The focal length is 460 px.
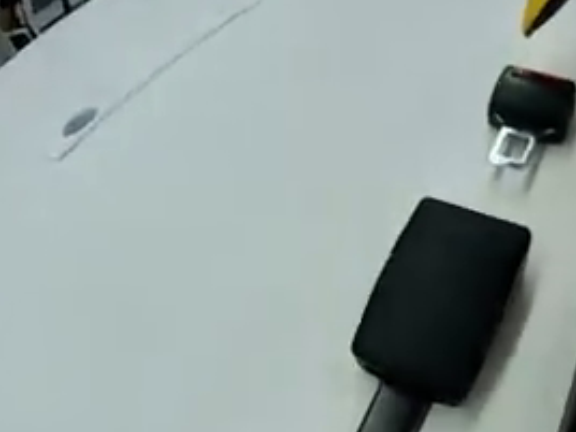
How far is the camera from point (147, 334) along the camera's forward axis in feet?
0.688

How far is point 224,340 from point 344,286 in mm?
59

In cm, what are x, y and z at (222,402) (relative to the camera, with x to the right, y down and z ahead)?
(-3.0, 7.5, 17.6)

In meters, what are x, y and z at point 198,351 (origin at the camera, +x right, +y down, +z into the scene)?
(-0.042, 0.058, 0.195)

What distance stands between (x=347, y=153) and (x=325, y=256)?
0.234 ft

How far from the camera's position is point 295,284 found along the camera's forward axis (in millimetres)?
205

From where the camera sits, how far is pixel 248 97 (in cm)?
32.3

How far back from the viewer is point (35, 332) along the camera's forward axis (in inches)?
9.20

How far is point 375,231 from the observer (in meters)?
0.212

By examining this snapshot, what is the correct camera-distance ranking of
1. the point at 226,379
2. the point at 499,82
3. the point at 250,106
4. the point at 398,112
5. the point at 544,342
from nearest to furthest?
1. the point at 544,342
2. the point at 226,379
3. the point at 499,82
4. the point at 398,112
5. the point at 250,106

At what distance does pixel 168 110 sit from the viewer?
1.125 ft

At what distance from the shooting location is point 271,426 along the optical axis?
0.538 feet

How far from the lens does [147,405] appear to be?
0.607 ft

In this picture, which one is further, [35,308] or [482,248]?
[35,308]

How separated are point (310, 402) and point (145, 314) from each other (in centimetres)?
9.8

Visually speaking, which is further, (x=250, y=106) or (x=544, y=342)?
(x=250, y=106)

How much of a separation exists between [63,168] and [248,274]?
218mm

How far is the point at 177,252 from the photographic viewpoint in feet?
0.785

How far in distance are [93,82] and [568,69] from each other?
1.442 feet

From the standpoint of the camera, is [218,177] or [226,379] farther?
[218,177]

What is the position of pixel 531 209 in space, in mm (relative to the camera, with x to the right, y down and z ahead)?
(115, -4, 195)

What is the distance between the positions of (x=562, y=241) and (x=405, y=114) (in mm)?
125

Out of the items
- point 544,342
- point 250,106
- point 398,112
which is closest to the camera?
point 544,342
